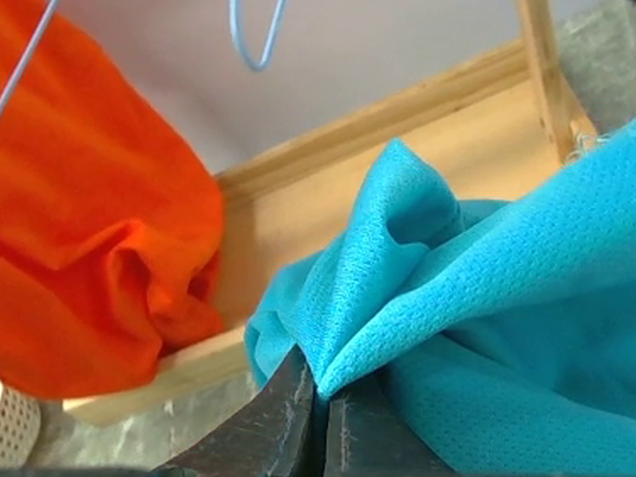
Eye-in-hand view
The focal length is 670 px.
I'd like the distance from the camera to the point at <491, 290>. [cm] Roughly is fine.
Estimated at 11cm.
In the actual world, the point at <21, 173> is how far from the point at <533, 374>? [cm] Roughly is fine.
~53cm
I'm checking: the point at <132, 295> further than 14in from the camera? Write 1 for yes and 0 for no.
1
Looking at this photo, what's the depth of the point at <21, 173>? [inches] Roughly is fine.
Roughly 22in.
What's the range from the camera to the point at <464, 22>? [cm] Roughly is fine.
Looks like 75cm.
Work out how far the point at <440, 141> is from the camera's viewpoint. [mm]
716mm from the camera.
